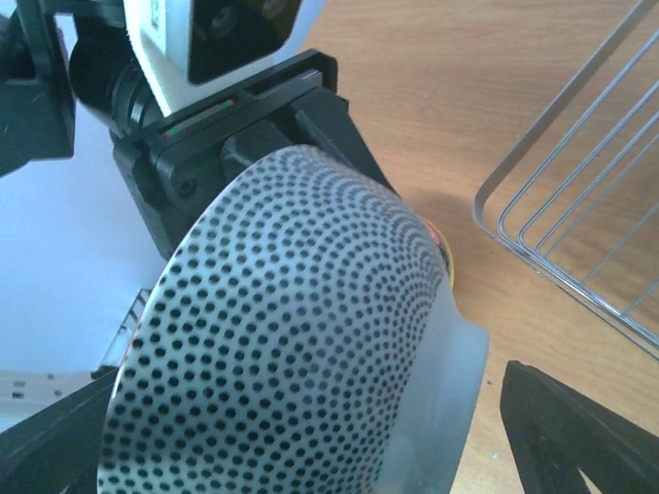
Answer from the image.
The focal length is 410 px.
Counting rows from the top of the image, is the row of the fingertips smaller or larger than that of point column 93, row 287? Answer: larger
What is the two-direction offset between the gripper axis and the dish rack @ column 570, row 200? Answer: right: 19.1 cm, down: 3.6 cm
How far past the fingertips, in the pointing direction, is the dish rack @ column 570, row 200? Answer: 23.3 cm
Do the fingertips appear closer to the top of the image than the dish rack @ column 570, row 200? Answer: no
